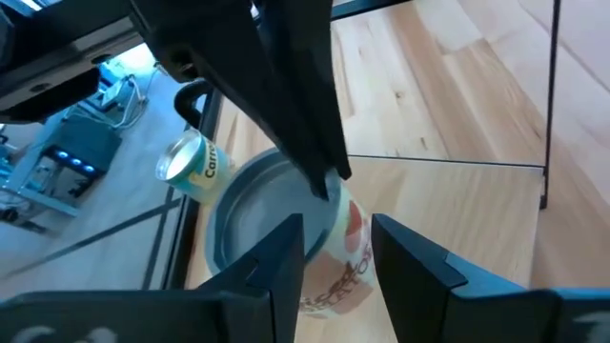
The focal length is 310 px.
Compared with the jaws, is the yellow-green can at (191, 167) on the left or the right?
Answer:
left
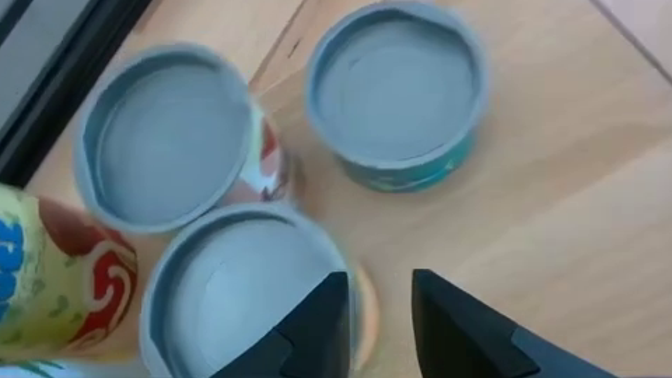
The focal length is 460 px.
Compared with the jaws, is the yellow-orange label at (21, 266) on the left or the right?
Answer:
left
